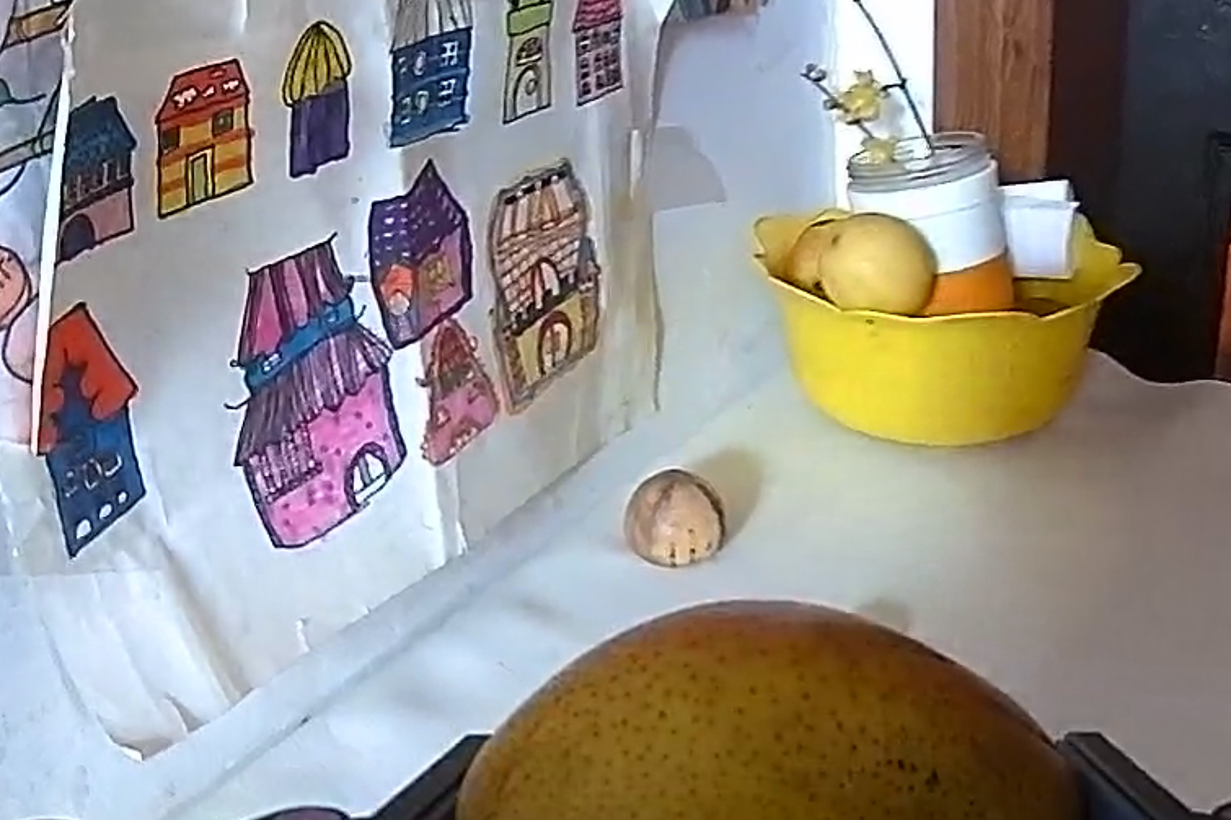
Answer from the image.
Tell me the distance between the yellow fruit near (881, 266) and the yellow bowl near (891, 375).
A: 66 mm
B: 42 mm
Answer: A
Estimate the yellow fruit near (881, 266)'s real width, not how big it looks in the image.
A: 122 mm
B: 251 mm
C: 29 mm
D: 60 mm
Answer: D
the depth at the yellow fruit near (881, 266)?
A: 592 mm
B: 139 mm
C: 68 mm
D: 287 mm
Answer: A
